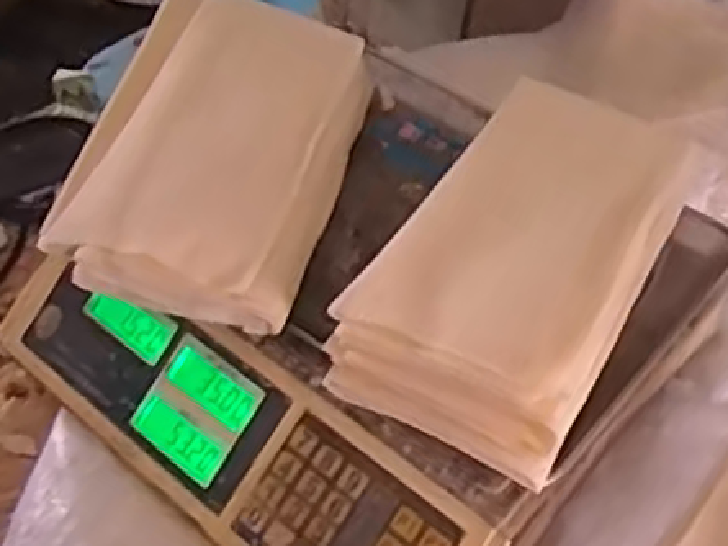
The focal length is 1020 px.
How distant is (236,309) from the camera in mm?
512

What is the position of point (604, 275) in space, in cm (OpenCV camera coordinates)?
(11.8, 0.1, 50.9)

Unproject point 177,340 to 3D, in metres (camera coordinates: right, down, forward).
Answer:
(-0.107, 0.039, 0.583)

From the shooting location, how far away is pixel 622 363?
21.03 inches

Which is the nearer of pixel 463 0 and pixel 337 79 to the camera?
pixel 337 79

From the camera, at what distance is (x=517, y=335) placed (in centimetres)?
47.3

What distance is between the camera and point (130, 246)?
1.659ft

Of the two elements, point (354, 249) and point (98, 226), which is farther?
point (354, 249)

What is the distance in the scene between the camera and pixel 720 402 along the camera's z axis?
2.142 feet

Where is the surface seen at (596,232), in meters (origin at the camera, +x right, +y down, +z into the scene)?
(0.119, -0.021, 0.531)

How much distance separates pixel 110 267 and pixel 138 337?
11.2cm

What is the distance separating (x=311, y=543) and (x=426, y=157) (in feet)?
0.852

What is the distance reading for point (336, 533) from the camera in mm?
527

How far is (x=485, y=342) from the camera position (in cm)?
46.7

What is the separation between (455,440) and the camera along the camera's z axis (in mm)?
484

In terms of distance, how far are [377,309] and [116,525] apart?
7.77 inches

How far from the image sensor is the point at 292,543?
1.755 ft

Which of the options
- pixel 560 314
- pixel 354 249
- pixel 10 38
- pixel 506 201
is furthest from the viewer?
pixel 10 38

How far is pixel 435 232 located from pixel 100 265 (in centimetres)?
16.9

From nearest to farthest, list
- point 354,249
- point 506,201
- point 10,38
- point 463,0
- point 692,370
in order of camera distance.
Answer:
point 506,201 < point 354,249 < point 692,370 < point 463,0 < point 10,38

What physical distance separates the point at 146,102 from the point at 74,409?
0.614 ft

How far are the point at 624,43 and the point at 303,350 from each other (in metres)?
0.428

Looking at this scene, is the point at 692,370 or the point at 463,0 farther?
the point at 463,0
